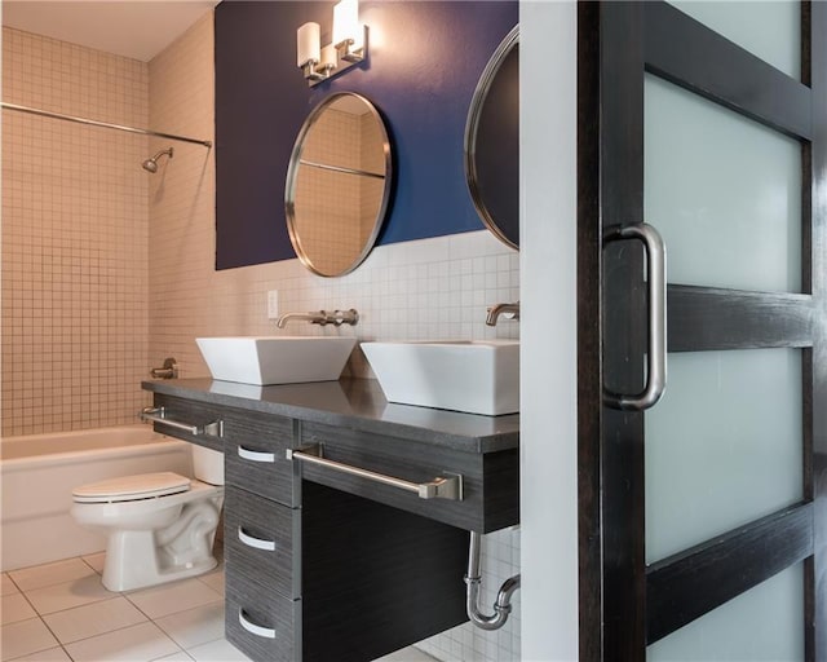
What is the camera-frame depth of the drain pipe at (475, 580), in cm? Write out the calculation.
Edges: (480, 535), (469, 619)
Physical size across the line of sight ≈ 20.8 cm
Size in the image = √((480 − 469)² + (619 − 535)²) = 85 px
Focal length ≈ 670 px
Distance from the camera = focal length × physical size ÷ size in the image = 670 × 20.8 ÷ 85 = 164.0 cm
